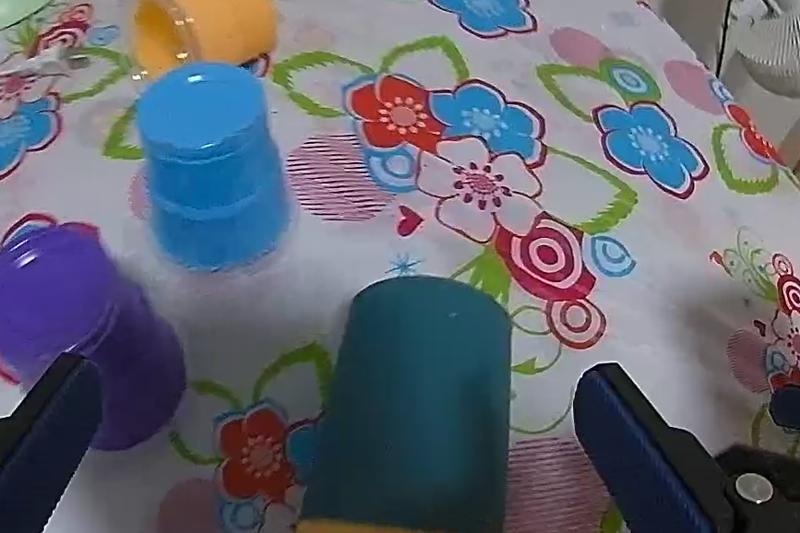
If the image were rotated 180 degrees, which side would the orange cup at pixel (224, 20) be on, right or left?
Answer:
right
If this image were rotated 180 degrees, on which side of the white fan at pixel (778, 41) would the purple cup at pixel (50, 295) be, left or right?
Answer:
right
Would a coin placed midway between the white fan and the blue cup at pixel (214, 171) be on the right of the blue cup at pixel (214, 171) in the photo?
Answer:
yes
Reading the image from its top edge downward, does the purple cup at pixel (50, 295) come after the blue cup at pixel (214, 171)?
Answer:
yes
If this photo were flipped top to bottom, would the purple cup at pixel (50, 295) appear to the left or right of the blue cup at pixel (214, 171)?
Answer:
left
